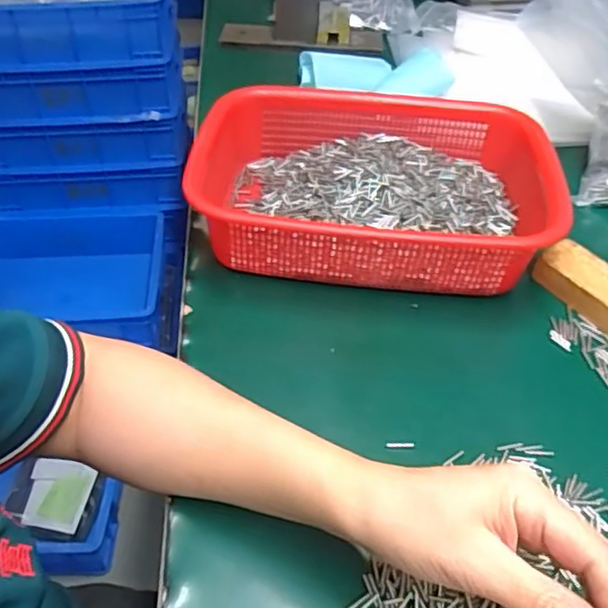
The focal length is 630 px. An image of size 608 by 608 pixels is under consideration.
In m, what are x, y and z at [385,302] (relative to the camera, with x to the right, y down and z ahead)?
(0.064, -0.001, 0.500)

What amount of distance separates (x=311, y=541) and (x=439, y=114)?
0.41 meters

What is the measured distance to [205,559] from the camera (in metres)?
0.35

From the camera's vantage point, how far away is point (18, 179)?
47.48 inches

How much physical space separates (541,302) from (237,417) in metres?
0.28

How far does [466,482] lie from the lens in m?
0.27

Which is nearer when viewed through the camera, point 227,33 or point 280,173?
point 280,173

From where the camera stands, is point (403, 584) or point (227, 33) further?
point (227, 33)

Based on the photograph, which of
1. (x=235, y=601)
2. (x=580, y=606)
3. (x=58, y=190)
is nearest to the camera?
(x=580, y=606)

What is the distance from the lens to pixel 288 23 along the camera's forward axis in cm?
81.9

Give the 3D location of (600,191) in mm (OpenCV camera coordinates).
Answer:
(272, -103, 598)

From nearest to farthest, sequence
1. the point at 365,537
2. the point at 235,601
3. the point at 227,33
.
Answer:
the point at 365,537 < the point at 235,601 < the point at 227,33

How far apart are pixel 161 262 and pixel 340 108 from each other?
81.4cm

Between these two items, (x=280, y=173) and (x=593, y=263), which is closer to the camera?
(x=593, y=263)

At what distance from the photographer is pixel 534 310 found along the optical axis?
50.1cm

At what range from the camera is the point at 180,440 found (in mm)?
337

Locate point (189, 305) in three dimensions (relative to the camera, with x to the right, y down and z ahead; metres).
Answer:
(-0.090, 0.001, 0.485)

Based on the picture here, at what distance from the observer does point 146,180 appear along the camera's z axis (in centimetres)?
123.6

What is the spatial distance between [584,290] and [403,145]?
21.0 cm

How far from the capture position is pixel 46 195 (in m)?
1.23

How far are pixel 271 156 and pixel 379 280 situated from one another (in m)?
0.20

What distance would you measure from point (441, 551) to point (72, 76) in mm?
1065

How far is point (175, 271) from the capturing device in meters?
1.35
